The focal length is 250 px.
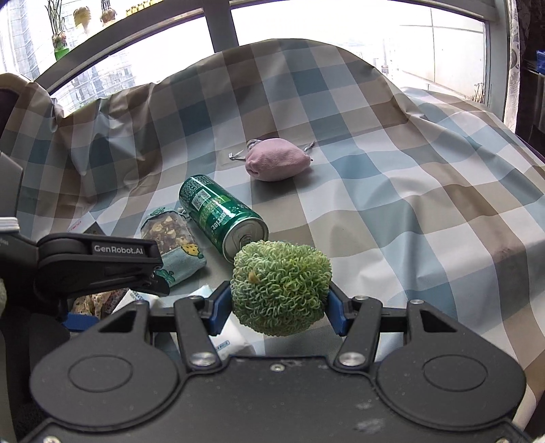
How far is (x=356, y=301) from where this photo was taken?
94 millimetres

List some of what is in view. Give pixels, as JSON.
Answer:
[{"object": "large window", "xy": [340, 24]}]

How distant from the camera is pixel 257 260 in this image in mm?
119

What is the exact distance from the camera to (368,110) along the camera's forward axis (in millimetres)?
439

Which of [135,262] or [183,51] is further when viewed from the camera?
[183,51]

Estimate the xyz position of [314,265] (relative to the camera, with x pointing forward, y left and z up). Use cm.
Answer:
(11.8, -1.6, -1.9)

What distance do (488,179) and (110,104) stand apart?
2.602 ft

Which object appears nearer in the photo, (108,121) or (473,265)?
(473,265)

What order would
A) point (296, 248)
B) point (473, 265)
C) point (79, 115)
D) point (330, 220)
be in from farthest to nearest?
point (79, 115)
point (330, 220)
point (473, 265)
point (296, 248)

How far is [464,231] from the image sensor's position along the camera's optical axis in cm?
23.0

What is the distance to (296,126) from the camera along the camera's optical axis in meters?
0.459

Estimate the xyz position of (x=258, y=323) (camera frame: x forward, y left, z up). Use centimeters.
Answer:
(11.3, 1.0, -4.6)

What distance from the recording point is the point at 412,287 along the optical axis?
19.2cm

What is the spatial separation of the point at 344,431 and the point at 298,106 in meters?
0.509

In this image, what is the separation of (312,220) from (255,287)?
0.189m

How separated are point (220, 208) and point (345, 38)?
0.764 m

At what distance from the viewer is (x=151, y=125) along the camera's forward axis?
482 mm

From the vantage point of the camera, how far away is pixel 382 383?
0.045 metres
